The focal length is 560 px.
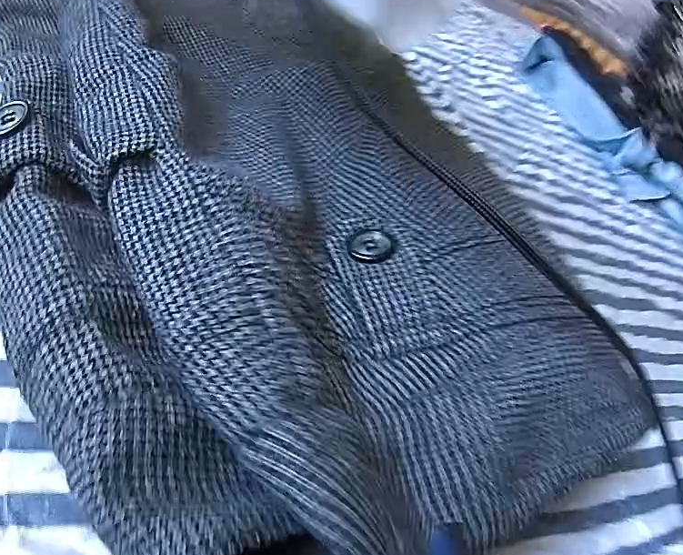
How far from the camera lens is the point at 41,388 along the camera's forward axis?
0.126m

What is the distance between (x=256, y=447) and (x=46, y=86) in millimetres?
171

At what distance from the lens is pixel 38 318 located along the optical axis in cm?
13.3

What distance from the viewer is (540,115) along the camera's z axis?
23.13 inches

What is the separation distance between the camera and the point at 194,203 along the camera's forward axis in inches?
6.19

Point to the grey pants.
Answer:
(242,277)

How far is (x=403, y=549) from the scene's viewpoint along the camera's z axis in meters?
0.114

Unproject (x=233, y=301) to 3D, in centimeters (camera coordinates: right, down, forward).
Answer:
(-2.7, 0.6, 14.1)

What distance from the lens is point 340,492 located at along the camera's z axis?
0.114 metres

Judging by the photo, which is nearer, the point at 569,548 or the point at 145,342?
the point at 145,342

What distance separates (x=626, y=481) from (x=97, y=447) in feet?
0.721

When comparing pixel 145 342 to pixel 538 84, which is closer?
pixel 145 342

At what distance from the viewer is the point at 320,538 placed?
0.357 ft

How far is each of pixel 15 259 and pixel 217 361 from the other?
0.072 meters

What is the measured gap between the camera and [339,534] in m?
0.108

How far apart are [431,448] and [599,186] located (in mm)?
457

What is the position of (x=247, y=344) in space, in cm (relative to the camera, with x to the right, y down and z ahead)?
(-2.3, 1.6, 13.5)

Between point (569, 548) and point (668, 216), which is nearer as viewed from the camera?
point (569, 548)
